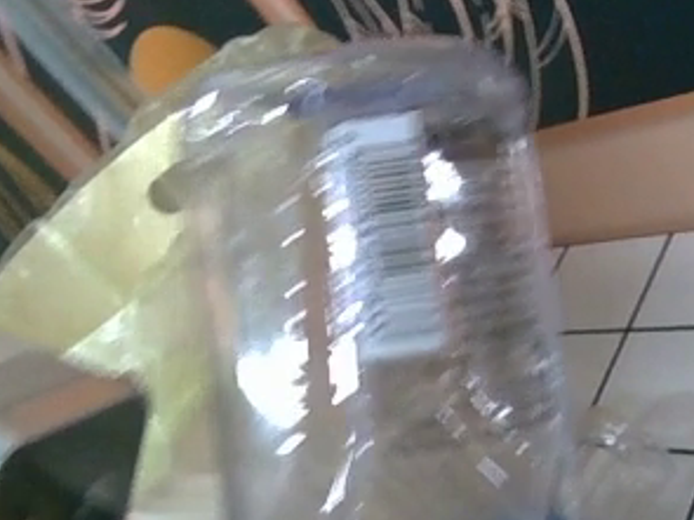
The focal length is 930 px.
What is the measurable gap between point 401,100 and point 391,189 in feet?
0.04

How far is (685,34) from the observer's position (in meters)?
0.58

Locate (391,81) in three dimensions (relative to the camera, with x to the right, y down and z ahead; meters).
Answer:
(0.007, -0.026, 0.136)

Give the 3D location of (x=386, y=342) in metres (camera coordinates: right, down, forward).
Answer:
(0.006, 0.012, 0.133)

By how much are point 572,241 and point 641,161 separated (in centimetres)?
11.7

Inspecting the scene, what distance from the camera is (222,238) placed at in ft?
0.46

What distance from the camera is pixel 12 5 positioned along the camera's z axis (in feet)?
2.91

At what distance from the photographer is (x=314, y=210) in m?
0.13

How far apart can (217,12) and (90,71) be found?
186 mm

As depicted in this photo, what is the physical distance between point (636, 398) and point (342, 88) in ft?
1.68

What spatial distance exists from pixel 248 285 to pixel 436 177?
0.03m

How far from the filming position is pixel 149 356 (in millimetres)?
389

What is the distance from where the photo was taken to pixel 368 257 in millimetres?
132

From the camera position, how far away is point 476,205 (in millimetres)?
136

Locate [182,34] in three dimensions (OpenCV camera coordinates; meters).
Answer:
(-0.144, -0.198, 0.843)

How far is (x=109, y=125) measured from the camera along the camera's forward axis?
943 millimetres

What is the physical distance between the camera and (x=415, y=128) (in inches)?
5.29
